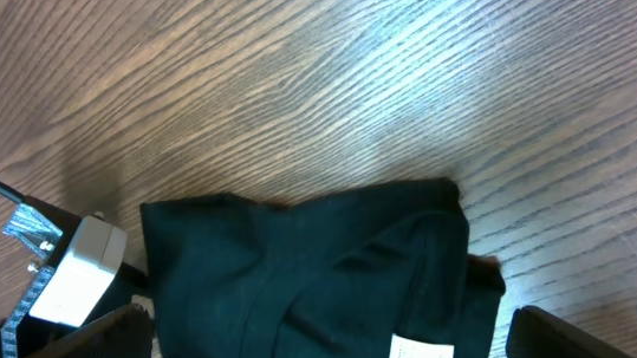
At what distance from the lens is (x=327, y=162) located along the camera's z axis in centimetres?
23.9

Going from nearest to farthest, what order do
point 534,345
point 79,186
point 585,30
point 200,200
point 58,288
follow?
point 534,345 → point 585,30 → point 58,288 → point 200,200 → point 79,186

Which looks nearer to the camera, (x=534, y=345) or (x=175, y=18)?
(x=534, y=345)

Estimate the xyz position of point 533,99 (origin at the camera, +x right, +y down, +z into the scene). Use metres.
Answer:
(0.110, -0.040, 0.192)

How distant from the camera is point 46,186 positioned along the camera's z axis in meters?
0.333

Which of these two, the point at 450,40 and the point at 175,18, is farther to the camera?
the point at 175,18

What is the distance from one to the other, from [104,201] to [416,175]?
24.9cm

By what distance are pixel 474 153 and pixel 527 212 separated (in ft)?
0.143

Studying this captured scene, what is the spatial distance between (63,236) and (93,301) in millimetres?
40

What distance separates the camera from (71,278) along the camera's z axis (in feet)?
0.658

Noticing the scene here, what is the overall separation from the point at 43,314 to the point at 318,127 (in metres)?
0.184

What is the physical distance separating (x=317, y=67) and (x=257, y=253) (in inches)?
4.97

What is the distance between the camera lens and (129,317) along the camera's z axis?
0.087 meters

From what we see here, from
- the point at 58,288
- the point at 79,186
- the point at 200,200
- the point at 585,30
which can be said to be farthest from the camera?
the point at 79,186

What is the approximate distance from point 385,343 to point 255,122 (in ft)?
0.524

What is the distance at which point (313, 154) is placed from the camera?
0.241 metres

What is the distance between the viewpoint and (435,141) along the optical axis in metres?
0.214

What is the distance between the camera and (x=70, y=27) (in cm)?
28.4

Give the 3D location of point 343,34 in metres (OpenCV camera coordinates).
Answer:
(0.014, -0.082, 0.218)

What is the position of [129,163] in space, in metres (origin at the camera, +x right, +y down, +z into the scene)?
(-0.144, -0.012, 0.295)

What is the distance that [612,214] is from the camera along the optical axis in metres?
0.191

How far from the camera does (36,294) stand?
0.199 metres

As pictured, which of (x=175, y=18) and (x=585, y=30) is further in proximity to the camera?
(x=175, y=18)
